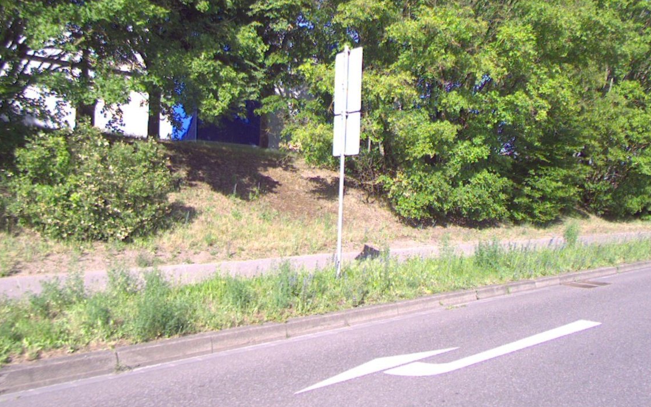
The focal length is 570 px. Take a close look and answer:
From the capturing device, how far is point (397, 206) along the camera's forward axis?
666 inches

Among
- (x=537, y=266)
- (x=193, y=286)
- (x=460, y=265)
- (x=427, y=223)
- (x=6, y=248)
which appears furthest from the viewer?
(x=427, y=223)

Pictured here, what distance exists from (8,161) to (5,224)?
1.39 m

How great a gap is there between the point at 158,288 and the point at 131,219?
3.88 metres

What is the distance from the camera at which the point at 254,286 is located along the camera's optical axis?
752 centimetres

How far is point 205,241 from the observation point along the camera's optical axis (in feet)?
37.3

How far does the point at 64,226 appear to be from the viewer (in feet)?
31.1

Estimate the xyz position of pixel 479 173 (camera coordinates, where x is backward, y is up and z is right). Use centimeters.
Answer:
(-1863, 92, 478)

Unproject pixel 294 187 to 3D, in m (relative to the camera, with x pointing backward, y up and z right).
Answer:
(-17.04, 0.47, -0.94)

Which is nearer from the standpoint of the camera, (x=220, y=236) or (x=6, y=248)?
(x=6, y=248)

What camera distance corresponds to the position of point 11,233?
9.30m

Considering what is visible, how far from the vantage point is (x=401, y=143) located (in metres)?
17.2

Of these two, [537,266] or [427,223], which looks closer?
[537,266]

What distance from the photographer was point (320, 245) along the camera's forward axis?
42.4 feet

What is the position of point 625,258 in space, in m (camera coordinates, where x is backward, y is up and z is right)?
(-14.27, -1.23, 6.98)

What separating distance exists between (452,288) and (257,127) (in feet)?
105

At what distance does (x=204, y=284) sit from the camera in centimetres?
748

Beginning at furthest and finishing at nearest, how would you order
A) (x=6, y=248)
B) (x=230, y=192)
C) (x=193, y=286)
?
1. (x=230, y=192)
2. (x=6, y=248)
3. (x=193, y=286)

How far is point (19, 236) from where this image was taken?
926cm

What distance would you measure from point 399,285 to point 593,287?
164 inches

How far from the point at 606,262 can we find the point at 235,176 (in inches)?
367

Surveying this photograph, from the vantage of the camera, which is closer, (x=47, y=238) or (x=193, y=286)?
(x=193, y=286)

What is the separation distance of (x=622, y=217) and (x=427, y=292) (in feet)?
82.5
